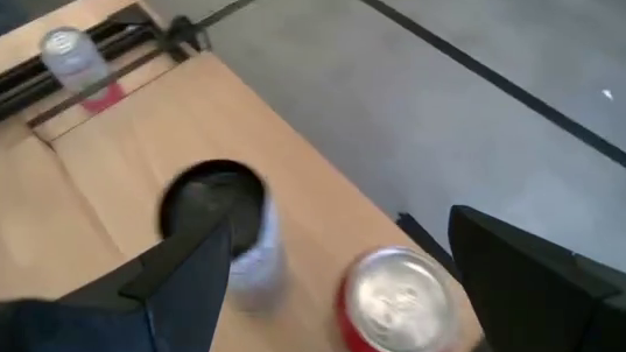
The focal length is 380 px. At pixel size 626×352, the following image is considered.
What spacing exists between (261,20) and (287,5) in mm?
159

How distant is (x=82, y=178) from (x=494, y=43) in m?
1.767

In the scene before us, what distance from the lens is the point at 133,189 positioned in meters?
0.354

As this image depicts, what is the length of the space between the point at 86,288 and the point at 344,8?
6.343ft

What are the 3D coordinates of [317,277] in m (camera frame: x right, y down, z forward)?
(0.004, 0.084, 0.316)

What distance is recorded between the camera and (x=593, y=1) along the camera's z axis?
70.69 inches

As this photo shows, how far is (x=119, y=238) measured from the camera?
0.332 meters

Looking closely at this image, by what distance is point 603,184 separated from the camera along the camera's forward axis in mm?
1346

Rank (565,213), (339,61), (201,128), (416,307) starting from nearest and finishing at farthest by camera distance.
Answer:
1. (416,307)
2. (201,128)
3. (565,213)
4. (339,61)

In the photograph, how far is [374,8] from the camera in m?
1.800

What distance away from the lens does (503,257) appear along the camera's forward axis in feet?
0.270

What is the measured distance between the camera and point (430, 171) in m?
1.379

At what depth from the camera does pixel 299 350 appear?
29.0 cm

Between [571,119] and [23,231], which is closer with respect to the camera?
[23,231]

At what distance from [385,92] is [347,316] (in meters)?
1.450

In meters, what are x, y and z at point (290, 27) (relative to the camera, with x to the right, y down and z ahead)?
(-0.104, -0.694, 1.745)

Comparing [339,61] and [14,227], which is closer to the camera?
[14,227]

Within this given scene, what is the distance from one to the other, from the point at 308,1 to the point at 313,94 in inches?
23.42

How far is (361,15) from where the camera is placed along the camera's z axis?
177.1 cm

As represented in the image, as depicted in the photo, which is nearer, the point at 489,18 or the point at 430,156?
the point at 430,156

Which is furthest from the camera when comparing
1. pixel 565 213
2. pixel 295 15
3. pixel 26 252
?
pixel 295 15

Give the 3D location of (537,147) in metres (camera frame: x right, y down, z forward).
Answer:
(0.835, -0.107, 1.419)

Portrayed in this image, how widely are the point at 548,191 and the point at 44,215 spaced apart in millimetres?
1449
